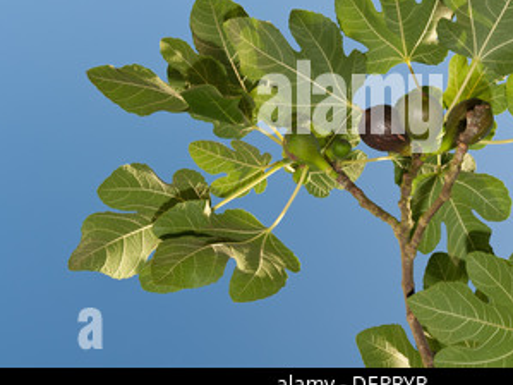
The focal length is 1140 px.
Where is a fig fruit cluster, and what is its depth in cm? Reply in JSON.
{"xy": [421, 124], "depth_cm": 87.4}
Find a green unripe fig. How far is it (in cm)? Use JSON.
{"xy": [422, 117], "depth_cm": 87.3}
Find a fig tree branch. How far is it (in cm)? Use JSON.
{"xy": [448, 176], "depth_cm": 86.9}
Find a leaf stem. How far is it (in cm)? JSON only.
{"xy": [254, 181], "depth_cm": 95.5}
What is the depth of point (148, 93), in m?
0.896
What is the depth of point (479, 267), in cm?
88.9
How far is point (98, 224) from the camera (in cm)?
92.7
